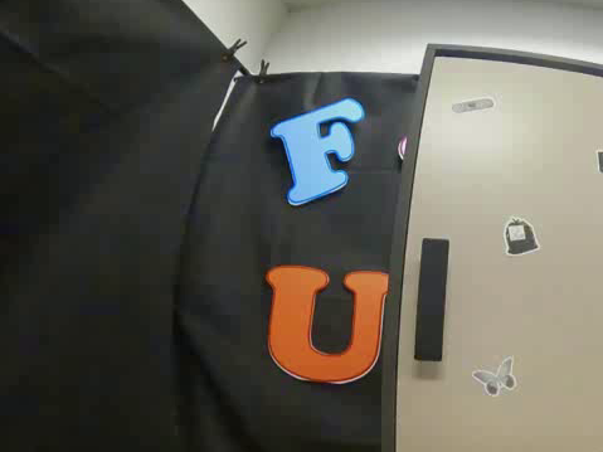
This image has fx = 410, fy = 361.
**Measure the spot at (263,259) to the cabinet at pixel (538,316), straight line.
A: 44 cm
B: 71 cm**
B

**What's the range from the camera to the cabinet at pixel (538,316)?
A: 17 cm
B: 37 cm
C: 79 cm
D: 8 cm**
B

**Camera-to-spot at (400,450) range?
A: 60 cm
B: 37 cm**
B

